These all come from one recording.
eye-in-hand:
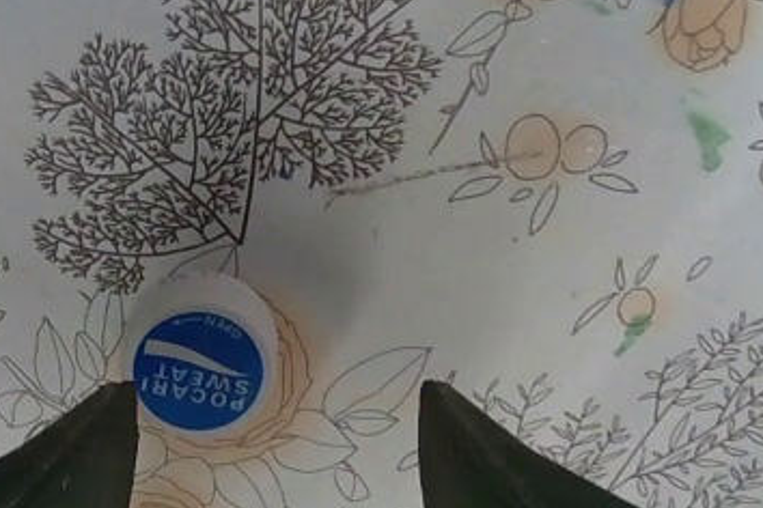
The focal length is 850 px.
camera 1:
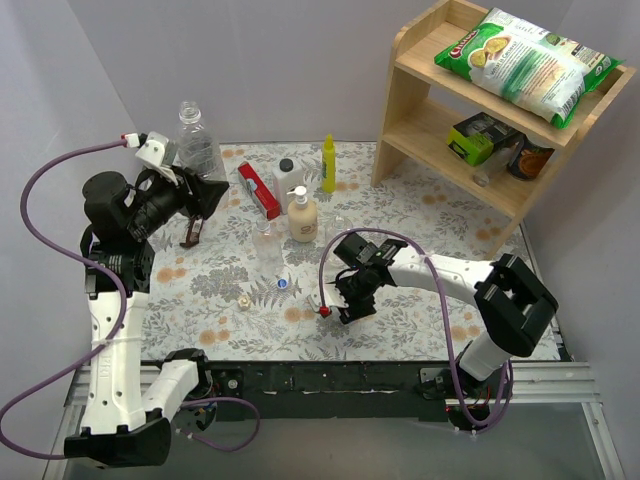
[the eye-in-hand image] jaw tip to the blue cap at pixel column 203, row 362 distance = 17mm.
